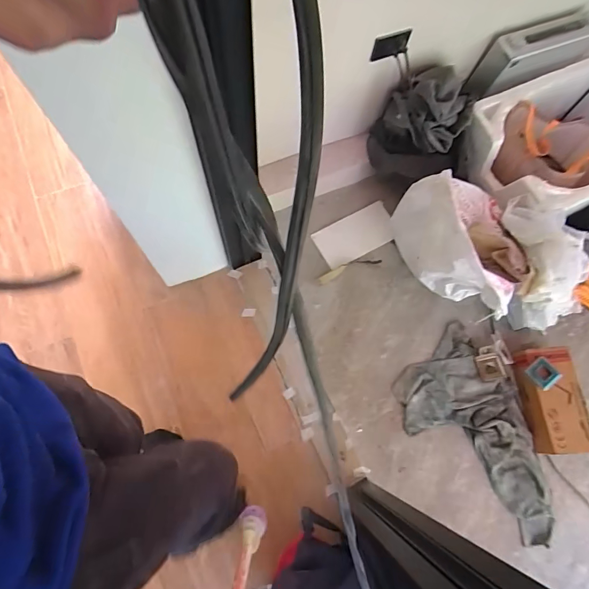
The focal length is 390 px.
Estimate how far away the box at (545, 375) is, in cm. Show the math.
Edges: (532, 362), (555, 385)
True size ~ 10.5 cm
Apparent size = sqrt((555 - 532)**2 + (385 - 362)**2) = 33 px
Depth = focal length * true size / apparent size = 390 * 10.5 / 33 = 124.1 cm
